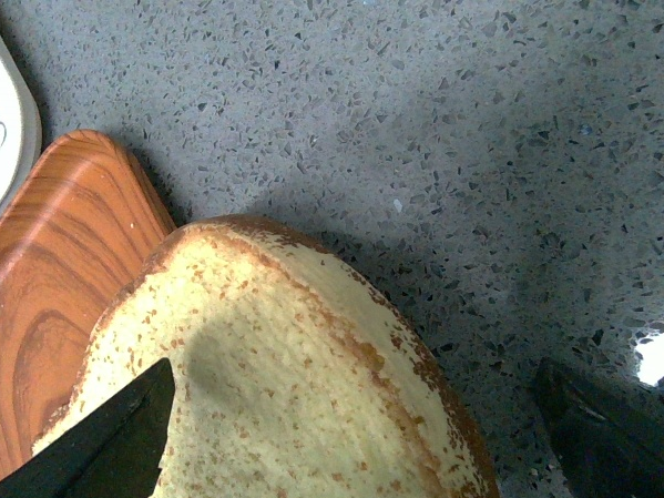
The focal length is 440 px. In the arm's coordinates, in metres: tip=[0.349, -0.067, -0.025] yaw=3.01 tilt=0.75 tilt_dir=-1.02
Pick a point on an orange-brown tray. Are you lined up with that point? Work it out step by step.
Orange-brown tray: pixel (73, 237)
Spot straight below the gripper: (344, 370)
Error right in the image: about -0.129 m
Error up in the image: about 0.036 m
Image right, in the arm's axes = (cos(yaw), sin(yaw)) = (cos(3.01), sin(3.01)) = (-0.991, 0.131)
Image up, in the arm's axes = (-sin(yaw), cos(yaw)) = (-0.131, -0.991)
Move = error right * image right + error up * image up = -0.129 * (-0.991, 0.131) + 0.036 * (-0.131, -0.991) = (0.123, -0.053) m
Goal = tip + move = (0.349, -0.067) + (0.123, -0.053) = (0.472, -0.120) m
Distance to move = sqrt(0.123^2 + (-0.053)^2) = 0.134 m
Lined up (within 0.02 m)? 0.134 >= 0.02, so no
